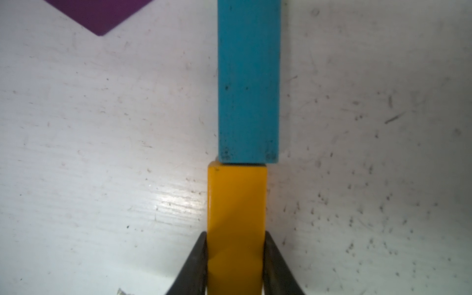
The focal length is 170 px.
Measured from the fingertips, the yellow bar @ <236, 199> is 2.9 centimetres away.
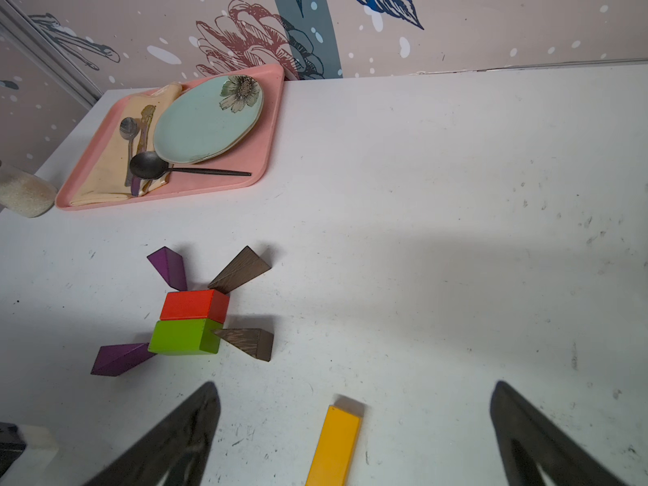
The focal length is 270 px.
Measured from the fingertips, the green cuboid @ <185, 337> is 25.5 centimetres away.
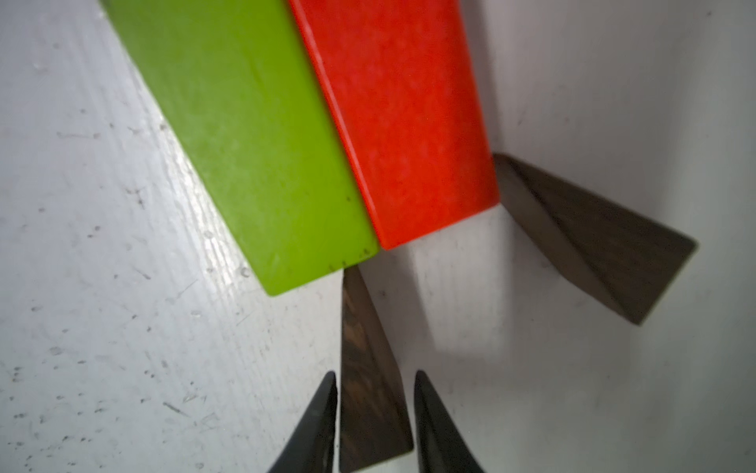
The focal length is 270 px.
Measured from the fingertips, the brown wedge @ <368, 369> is 2.8 centimetres away.
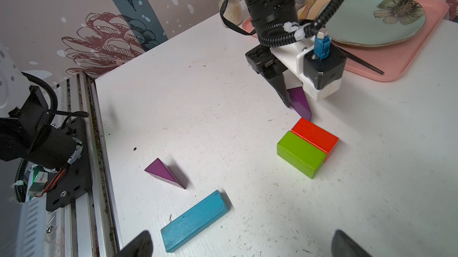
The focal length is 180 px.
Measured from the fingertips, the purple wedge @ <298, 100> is 24.2 centimetres away.
